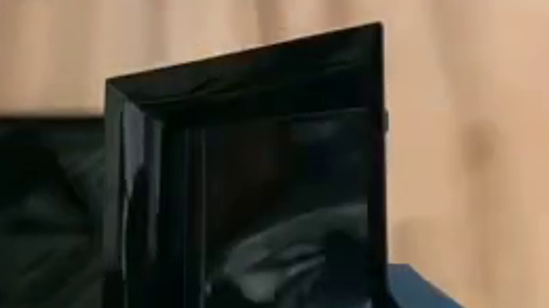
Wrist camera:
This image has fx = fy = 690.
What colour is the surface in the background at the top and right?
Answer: It is a light tan colour.
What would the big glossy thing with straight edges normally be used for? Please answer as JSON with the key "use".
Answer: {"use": "serving or holding food"}
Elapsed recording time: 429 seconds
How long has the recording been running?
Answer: 429 seconds
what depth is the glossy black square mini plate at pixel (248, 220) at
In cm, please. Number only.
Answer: 13.7
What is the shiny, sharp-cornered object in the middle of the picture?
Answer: It looks like a square plate or shallow dish with a raised rim.
